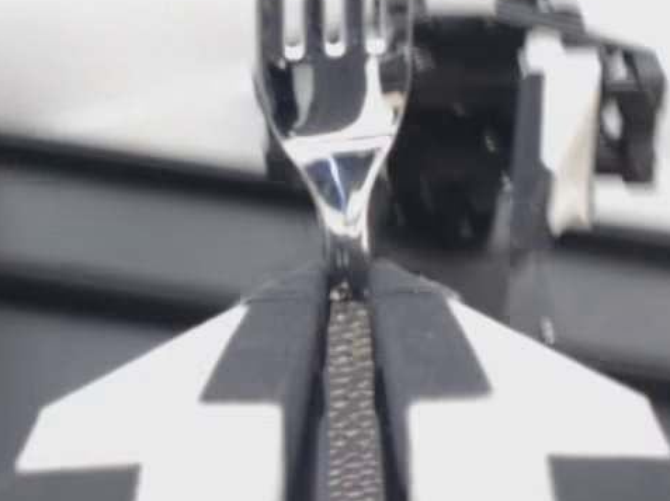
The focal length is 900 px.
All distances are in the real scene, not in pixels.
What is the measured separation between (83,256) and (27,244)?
0.153 ft

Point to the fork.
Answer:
[330,68]

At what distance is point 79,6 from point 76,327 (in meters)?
0.35

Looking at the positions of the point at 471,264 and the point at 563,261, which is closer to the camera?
the point at 471,264

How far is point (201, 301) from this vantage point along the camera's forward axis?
2.174ft

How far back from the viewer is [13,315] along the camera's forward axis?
0.65 metres

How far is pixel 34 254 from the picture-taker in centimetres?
70.3

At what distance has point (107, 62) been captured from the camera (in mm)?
879

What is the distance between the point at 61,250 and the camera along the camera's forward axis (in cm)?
71.2

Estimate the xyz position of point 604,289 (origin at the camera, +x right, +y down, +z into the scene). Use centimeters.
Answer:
(22.2, 3.3, 73.4)

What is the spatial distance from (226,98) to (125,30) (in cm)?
12.9

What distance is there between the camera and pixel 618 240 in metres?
0.78

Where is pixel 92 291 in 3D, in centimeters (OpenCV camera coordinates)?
(-17.9, 3.0, 66.6)

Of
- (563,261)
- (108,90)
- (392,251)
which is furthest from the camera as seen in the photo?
(108,90)

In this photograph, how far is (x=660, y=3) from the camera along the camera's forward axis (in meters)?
0.79

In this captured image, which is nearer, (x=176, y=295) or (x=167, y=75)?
(x=176, y=295)

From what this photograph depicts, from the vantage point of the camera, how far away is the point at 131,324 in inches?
25.71

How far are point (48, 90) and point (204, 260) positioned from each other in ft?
0.95
